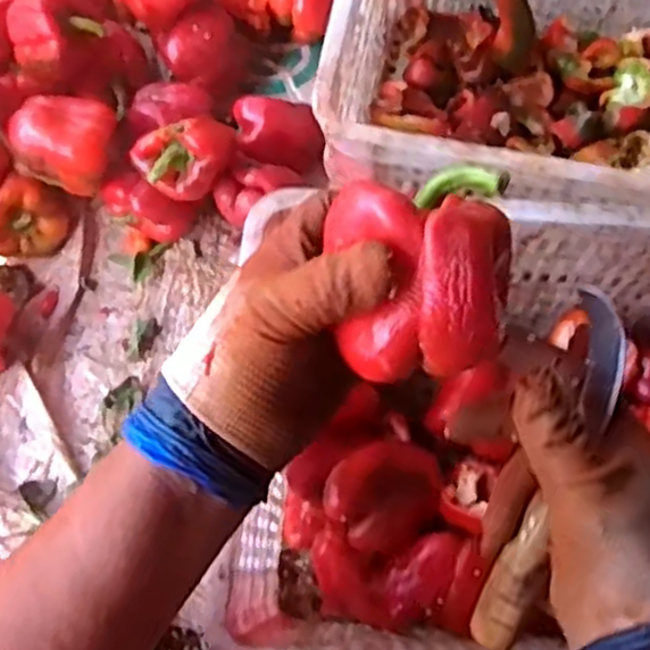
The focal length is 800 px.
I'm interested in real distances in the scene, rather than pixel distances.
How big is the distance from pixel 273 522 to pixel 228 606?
8.64 inches

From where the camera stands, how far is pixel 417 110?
36.26 inches

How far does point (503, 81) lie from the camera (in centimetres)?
96.0

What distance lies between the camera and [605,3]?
2.984 ft

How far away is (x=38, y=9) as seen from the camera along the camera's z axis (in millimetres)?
843

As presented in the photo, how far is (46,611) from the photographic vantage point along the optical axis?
319 millimetres

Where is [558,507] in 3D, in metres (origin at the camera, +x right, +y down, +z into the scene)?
(0.098, 0.077, 0.336)

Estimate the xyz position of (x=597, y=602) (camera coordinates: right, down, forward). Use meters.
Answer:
(0.113, 0.115, 0.331)

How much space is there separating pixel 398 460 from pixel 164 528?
403 millimetres

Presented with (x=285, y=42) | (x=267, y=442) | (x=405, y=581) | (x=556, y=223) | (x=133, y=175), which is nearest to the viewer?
(x=267, y=442)

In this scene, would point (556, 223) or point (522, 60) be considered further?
point (522, 60)

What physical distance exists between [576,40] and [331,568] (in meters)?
0.644

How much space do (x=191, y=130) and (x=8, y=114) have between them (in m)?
0.210

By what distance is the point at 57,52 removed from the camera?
0.855 meters

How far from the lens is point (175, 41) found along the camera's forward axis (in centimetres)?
91.7

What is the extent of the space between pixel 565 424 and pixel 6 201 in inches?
27.94

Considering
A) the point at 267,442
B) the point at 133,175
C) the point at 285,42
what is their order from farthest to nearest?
1. the point at 285,42
2. the point at 133,175
3. the point at 267,442

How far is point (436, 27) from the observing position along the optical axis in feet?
3.108

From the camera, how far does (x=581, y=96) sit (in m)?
0.905

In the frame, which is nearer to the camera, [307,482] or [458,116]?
[307,482]

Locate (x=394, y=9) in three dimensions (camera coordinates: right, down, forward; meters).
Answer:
(0.085, -0.382, 0.967)

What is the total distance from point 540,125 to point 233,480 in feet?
2.300
